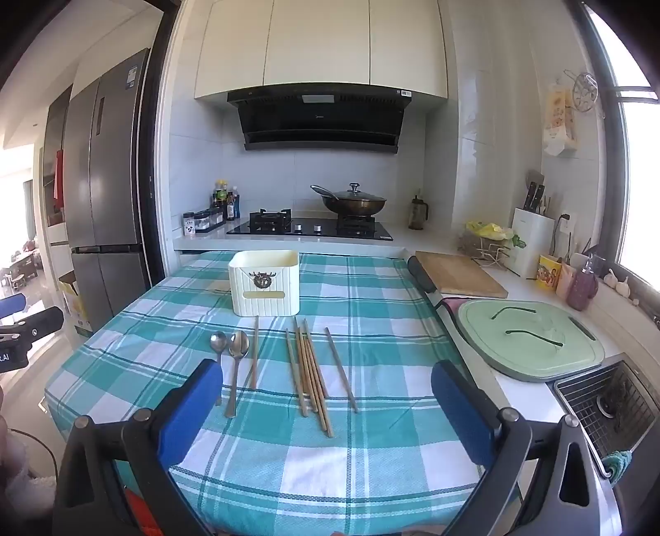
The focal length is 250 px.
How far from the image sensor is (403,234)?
121.2 cm

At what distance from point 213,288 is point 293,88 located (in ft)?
3.17

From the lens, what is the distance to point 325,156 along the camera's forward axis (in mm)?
1377

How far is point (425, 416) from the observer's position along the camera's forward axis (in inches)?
12.98

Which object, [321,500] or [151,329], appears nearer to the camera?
[321,500]

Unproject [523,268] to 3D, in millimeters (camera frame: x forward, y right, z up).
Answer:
(723, 730, 63)

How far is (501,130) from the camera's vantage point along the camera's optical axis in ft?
2.44

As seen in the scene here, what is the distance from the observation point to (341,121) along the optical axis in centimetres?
114.4

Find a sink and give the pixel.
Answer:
[614, 404]

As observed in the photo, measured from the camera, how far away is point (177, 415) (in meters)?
0.07

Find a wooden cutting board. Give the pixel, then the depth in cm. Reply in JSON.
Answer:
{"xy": [458, 274], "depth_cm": 67.3}

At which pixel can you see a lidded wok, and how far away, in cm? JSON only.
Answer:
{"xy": [351, 202], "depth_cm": 109.1}

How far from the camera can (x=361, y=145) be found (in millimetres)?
1254

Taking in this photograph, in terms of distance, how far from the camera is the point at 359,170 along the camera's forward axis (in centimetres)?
139.7

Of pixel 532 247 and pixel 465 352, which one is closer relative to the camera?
pixel 465 352

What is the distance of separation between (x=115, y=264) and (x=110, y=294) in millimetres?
237

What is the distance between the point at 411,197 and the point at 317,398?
1389 mm

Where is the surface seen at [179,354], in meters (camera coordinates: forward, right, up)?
(0.434, -0.292, -0.140)

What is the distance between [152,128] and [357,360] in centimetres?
117.4

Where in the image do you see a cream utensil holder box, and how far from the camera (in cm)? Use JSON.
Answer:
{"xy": [265, 283], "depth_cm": 55.2}

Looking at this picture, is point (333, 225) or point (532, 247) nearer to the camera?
point (532, 247)

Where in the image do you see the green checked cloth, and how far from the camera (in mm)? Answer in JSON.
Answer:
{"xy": [371, 330], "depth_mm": 553}

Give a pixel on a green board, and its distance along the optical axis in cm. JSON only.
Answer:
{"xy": [532, 337], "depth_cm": 37.1}
